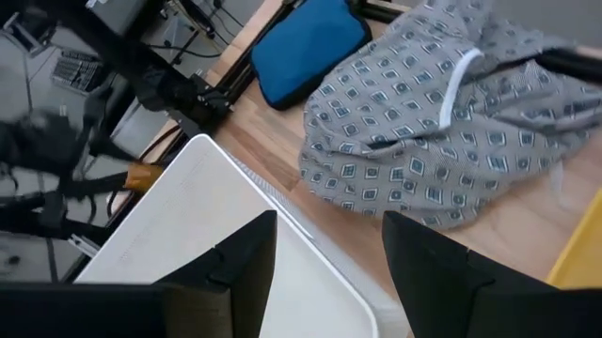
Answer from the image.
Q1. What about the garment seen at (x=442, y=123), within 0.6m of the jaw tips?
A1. Yes.

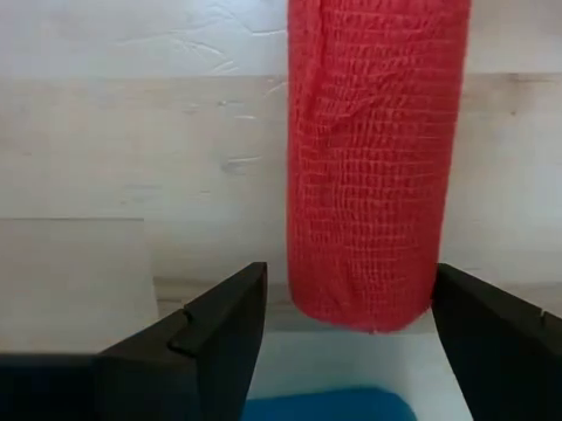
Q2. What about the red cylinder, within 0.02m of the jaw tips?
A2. No.

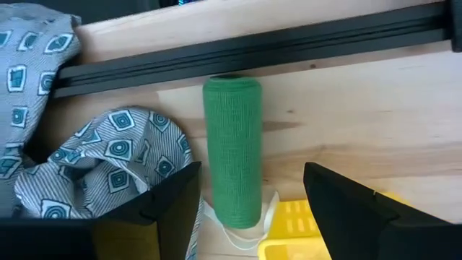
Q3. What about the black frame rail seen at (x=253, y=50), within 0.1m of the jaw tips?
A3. Yes.

